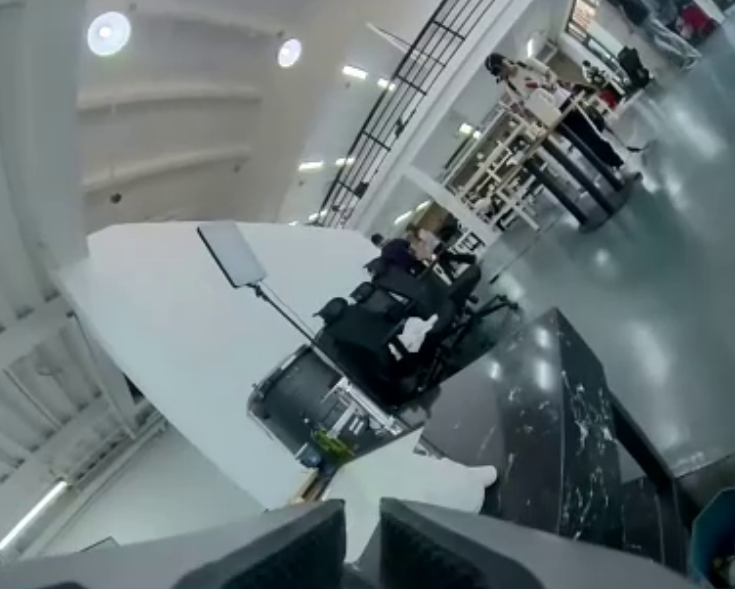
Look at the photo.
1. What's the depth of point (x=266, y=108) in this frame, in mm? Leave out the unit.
6357
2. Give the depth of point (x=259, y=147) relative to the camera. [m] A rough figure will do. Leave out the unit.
6.95
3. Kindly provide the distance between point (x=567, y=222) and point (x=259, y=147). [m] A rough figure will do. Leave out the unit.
6.87
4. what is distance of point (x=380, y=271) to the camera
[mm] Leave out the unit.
2851
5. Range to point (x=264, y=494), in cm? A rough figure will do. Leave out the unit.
139
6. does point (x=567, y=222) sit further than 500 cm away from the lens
Nope
